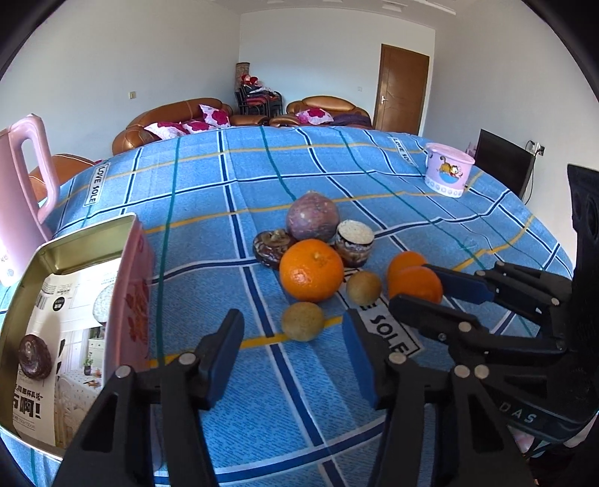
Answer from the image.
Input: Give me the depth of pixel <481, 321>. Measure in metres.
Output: It's roughly 0.146 m from the lens.
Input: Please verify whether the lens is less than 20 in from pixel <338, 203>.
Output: Yes
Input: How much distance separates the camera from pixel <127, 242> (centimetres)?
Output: Somewhere near 13.7 cm.
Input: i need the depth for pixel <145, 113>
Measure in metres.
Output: About 1.782 m from the camera.
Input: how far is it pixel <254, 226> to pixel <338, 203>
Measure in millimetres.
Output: roughly 115 mm
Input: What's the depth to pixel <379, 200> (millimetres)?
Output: Depth: 295 mm.
